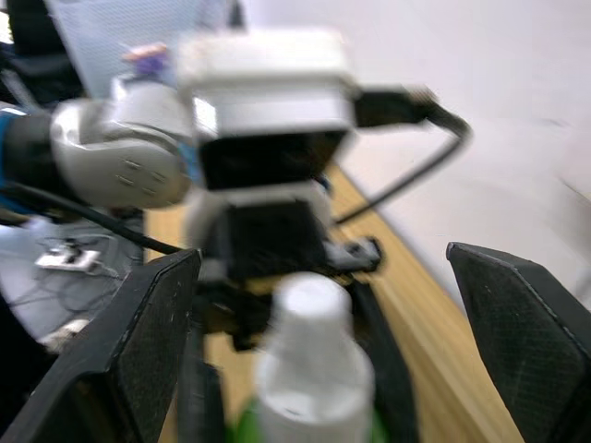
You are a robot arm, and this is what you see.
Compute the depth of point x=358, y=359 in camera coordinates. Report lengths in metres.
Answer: 0.089 metres
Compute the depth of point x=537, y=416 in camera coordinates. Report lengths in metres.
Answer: 0.066 metres
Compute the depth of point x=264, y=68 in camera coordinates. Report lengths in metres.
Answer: 0.090 metres
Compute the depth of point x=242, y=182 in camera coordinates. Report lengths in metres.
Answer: 0.126 metres
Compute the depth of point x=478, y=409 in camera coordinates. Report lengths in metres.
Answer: 0.266 metres
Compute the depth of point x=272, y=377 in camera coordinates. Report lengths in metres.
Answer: 0.087 metres
